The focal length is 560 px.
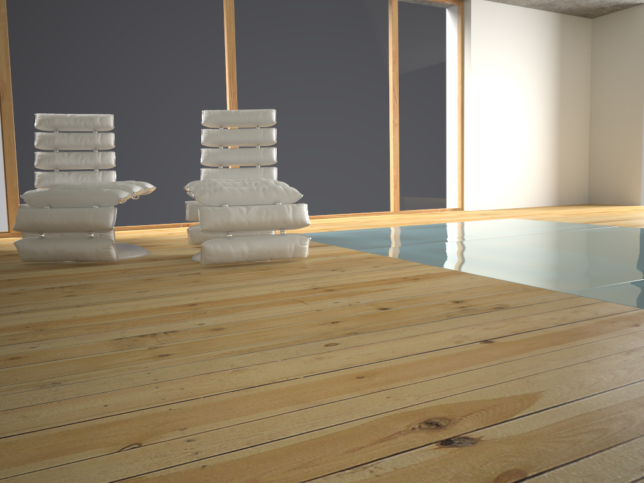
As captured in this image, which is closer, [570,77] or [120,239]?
[120,239]

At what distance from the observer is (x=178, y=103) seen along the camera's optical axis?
5.08 metres

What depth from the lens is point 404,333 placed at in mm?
1547

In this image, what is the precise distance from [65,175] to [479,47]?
474 centimetres

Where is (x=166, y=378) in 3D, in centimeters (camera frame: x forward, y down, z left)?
(123, 34, 34)

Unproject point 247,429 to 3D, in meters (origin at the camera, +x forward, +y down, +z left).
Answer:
(0.97, 0.36, 0.13)

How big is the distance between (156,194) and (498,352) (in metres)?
4.19

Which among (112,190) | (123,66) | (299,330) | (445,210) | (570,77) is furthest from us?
(570,77)

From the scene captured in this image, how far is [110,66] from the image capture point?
4.79 metres

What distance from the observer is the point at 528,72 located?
6.90 metres

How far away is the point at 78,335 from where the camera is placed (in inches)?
62.7

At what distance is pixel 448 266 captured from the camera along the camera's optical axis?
2.64 meters

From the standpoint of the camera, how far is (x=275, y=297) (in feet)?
6.70

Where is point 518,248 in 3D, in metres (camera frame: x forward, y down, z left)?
(3.25, 0.14, -1.15)

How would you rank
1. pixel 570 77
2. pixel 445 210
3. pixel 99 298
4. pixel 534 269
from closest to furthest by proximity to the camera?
pixel 99 298
pixel 534 269
pixel 445 210
pixel 570 77

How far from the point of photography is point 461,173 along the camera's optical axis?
6.67 metres

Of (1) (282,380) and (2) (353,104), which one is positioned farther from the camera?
(2) (353,104)

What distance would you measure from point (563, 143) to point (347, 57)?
3.29 m

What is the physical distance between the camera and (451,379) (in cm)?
119

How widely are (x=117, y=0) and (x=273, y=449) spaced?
4802mm

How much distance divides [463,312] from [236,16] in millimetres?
4354

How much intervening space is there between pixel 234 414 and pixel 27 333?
92 centimetres
